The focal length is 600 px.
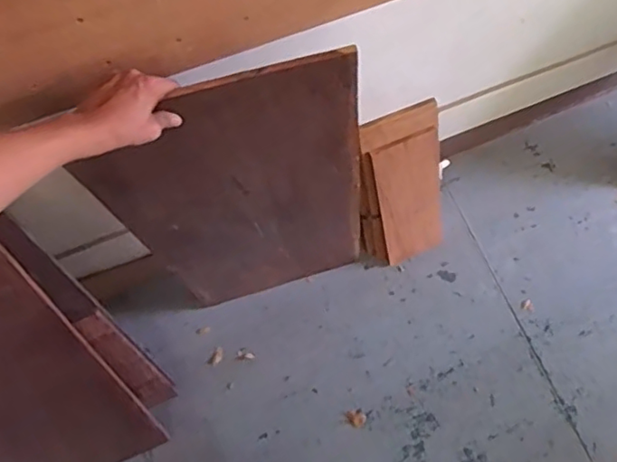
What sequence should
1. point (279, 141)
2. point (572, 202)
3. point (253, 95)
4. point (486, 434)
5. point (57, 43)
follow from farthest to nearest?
point (572, 202), point (486, 434), point (279, 141), point (253, 95), point (57, 43)

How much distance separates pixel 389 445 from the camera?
4.665ft

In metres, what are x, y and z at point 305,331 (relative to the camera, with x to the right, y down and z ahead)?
(-0.003, 0.244, 1.536)

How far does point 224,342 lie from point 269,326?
0.109m

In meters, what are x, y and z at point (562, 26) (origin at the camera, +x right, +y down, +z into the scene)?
(0.507, -0.408, 1.124)

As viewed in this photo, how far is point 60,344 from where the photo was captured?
3.703 feet

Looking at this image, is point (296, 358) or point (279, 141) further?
point (296, 358)

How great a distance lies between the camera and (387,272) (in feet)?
5.096

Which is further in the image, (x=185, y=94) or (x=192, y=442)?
(x=192, y=442)

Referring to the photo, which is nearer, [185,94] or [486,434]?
[185,94]

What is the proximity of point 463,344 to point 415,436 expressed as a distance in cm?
23.9

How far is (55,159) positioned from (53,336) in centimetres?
58.6

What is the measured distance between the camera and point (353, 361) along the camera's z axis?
1.508 metres

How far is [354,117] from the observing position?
873 millimetres

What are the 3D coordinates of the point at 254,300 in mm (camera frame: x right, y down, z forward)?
(-127, 168, 1548)

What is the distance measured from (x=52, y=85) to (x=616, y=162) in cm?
148.5

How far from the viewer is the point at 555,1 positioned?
1.033 meters

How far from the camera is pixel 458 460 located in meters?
1.412

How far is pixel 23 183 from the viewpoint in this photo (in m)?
0.586

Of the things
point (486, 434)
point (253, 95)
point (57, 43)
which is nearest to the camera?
point (57, 43)

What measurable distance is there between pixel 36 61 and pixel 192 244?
0.515 m

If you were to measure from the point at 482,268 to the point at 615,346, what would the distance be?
0.375 metres

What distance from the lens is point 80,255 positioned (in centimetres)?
129.3
